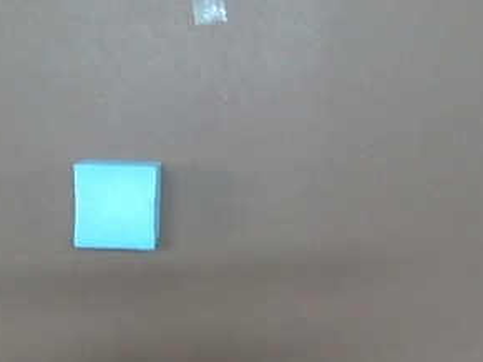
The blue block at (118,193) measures 6.0 cm across.
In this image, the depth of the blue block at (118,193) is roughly 46.8 cm.
